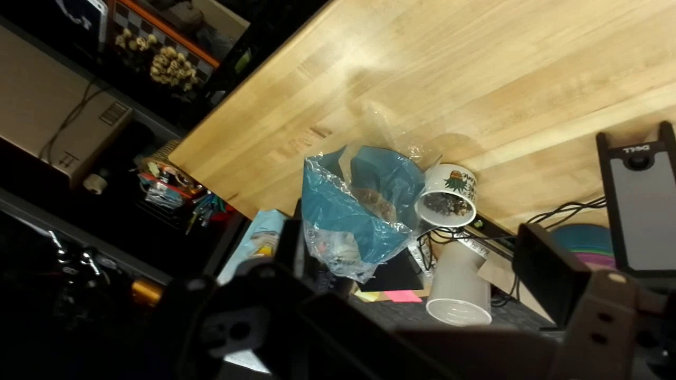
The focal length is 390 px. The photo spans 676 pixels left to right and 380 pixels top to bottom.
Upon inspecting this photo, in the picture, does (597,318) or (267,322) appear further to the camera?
(267,322)

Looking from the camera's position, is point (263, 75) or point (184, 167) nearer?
point (263, 75)

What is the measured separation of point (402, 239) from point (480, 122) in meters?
0.17

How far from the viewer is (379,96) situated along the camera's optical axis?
0.49m

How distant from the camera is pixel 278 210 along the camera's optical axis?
0.79m

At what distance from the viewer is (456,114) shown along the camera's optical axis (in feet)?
1.56

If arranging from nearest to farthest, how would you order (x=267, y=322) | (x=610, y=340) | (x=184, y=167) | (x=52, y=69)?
(x=610, y=340) → (x=267, y=322) → (x=184, y=167) → (x=52, y=69)

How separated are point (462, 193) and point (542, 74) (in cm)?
16.7

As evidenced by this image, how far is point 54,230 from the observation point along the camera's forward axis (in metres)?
0.82

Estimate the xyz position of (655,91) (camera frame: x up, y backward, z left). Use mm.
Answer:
(98, -385, -314)

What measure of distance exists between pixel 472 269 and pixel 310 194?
32.2cm

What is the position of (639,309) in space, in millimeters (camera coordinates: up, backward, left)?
(-32, -104, -81)

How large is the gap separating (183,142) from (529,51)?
560 millimetres

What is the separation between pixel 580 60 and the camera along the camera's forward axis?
0.39 metres

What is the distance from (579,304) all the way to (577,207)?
0.51 metres

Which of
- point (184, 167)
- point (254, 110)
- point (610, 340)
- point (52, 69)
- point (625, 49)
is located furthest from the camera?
point (52, 69)

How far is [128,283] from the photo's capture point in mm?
989

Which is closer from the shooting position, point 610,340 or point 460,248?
point 610,340

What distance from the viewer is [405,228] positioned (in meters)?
0.45

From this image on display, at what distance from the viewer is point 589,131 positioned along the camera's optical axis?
0.44 m

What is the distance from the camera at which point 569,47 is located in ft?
1.24

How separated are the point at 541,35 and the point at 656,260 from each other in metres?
0.23

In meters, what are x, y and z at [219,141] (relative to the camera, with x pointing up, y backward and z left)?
(0.083, -0.657, 0.201)
